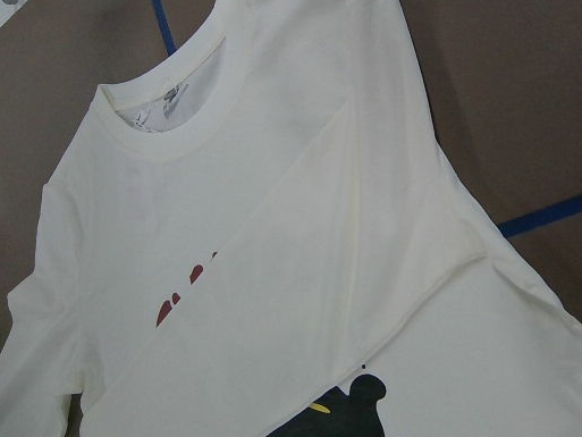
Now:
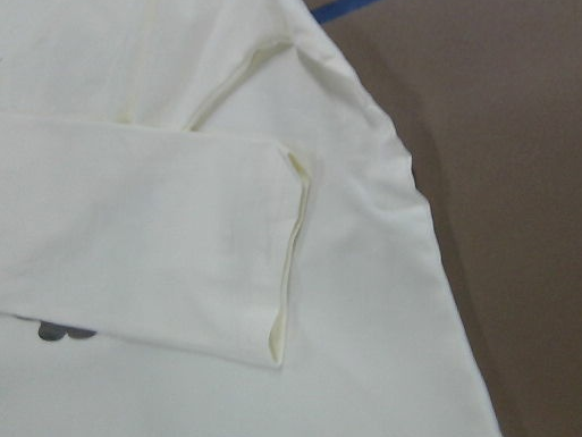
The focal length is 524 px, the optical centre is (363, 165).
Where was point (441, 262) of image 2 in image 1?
out of view
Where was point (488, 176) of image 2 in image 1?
out of view
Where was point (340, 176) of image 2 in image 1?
[551, 378]
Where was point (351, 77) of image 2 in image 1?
[551, 297]
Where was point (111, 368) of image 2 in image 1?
out of view
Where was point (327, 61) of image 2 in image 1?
[526, 280]
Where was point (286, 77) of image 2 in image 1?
[486, 288]
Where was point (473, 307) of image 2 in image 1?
out of view
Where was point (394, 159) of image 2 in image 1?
out of view
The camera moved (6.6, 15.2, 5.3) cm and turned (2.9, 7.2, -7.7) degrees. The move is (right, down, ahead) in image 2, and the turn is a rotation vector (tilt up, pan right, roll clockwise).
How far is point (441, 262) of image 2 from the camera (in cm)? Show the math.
Same point in image 1: out of view, so can't triangulate
Estimated depth ≈ 24.9 cm
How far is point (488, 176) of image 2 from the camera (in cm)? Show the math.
Same point in image 1: out of view, so can't triangulate
Estimated depth ≈ 24.6 cm
